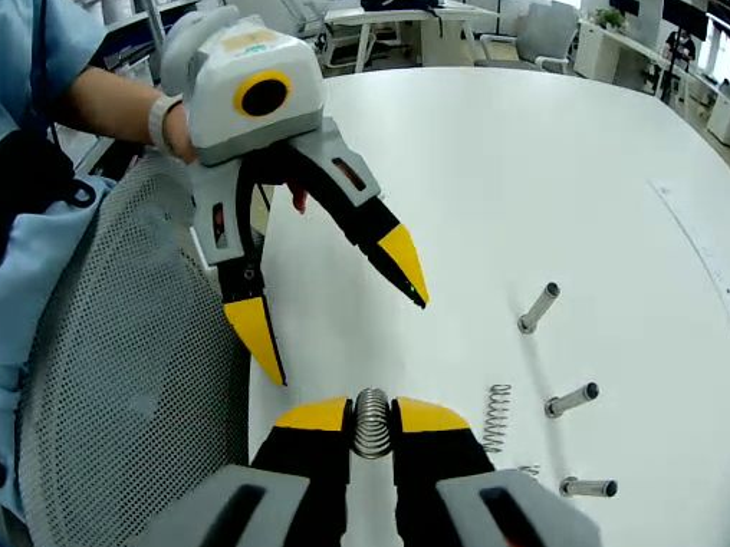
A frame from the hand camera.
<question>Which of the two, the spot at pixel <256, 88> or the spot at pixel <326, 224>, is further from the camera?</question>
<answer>spot at pixel <326, 224></answer>
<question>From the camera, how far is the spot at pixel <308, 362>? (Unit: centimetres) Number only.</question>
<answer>23.8</answer>
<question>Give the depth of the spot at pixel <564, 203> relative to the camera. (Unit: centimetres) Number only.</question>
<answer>30.3</answer>
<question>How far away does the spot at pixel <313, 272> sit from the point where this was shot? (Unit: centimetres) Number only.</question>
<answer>28.9</answer>
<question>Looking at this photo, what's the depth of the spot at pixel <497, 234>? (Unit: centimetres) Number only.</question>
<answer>28.8</answer>
